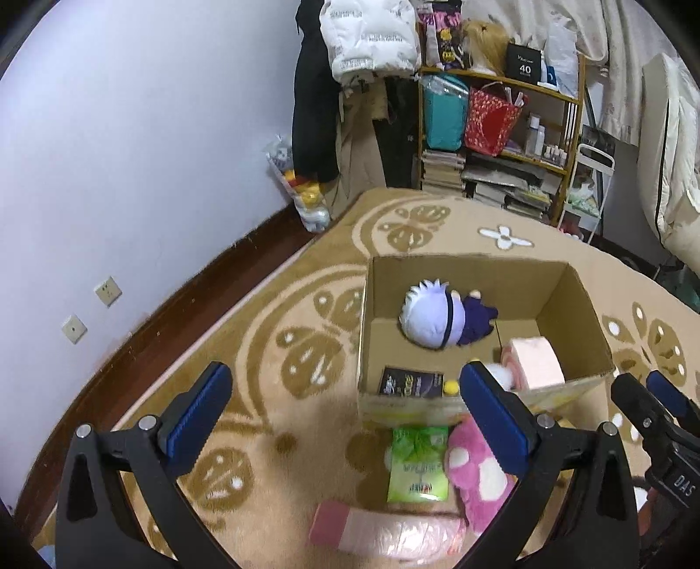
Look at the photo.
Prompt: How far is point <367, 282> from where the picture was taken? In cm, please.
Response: 24.5 centimetres

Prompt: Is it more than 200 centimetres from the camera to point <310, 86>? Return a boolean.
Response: False

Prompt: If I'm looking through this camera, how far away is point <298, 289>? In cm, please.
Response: 41.9 centimetres

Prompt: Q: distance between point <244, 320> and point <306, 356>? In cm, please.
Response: 12.1 centimetres

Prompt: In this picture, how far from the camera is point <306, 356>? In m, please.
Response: 0.330 metres

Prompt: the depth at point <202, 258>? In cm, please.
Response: 104.2 centimetres

